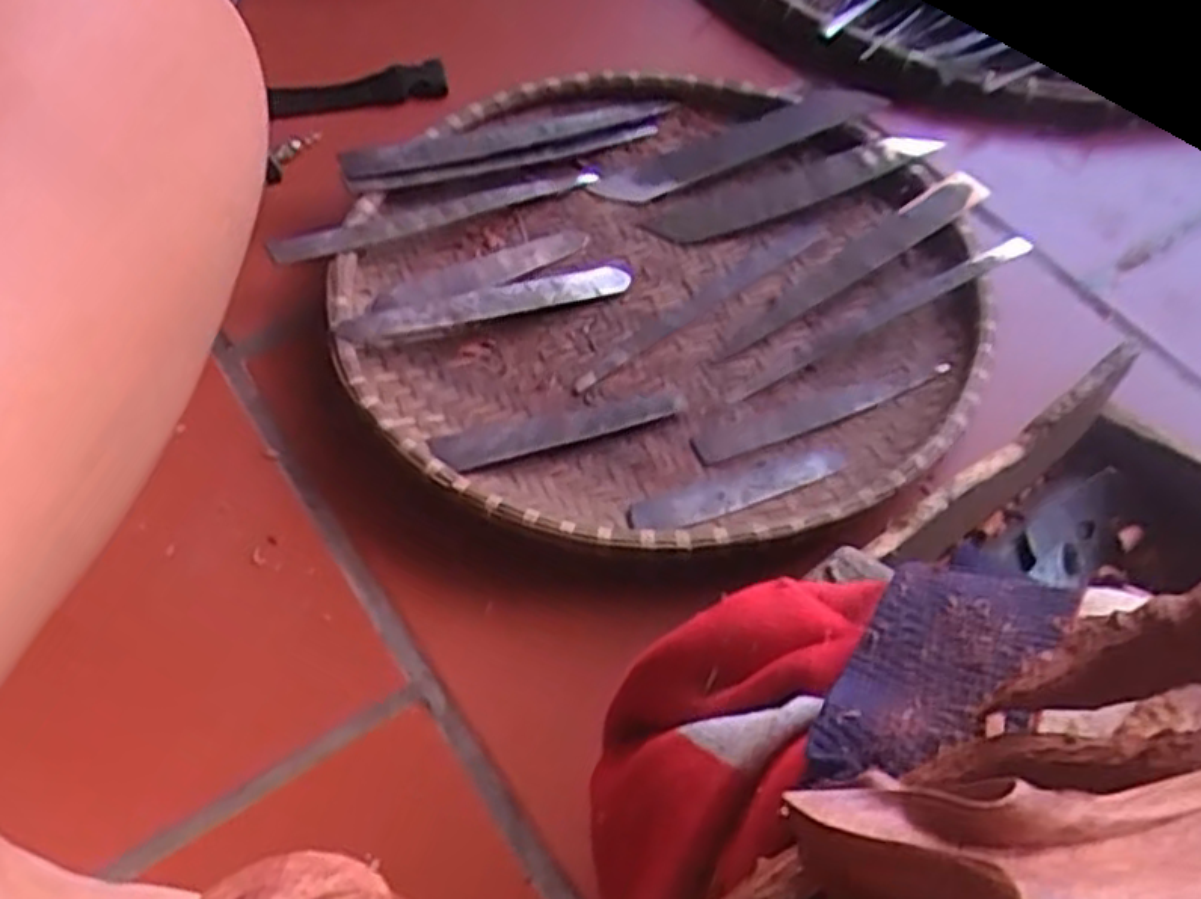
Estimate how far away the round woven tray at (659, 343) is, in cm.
54.8
